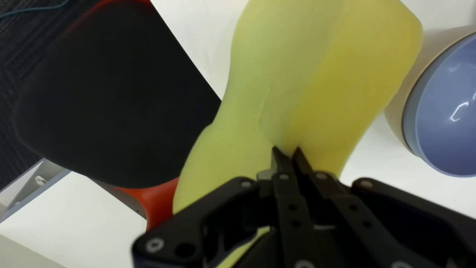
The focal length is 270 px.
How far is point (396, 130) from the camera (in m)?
0.299
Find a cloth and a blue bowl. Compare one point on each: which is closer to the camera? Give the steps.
Cloth: at (357, 81), depth ≈ 14.9 cm
Blue bowl: at (448, 108), depth ≈ 34.1 cm
Depths: 14.9 < 34.1
Closer: cloth
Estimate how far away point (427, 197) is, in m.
0.459
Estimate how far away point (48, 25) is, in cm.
89.4
